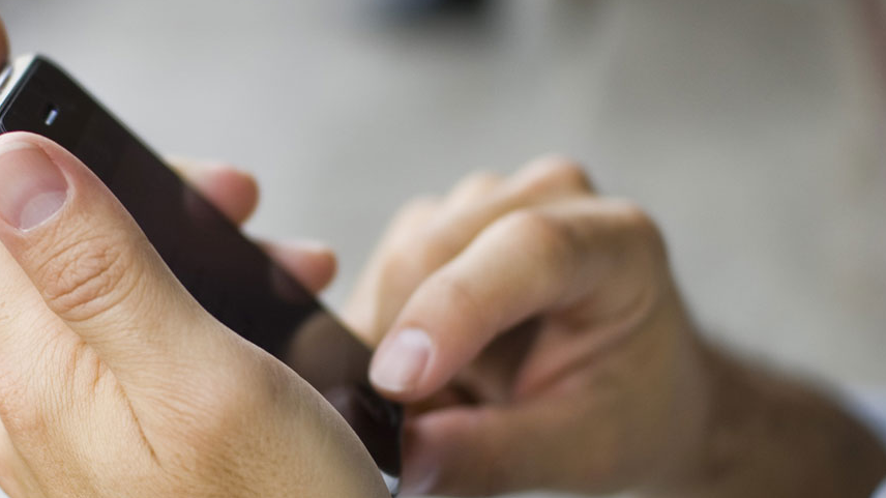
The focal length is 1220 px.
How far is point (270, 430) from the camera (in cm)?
17.8
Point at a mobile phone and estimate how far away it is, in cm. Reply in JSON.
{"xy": [198, 244], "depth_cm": 24.5}
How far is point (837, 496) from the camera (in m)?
0.320
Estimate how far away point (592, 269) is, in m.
0.265
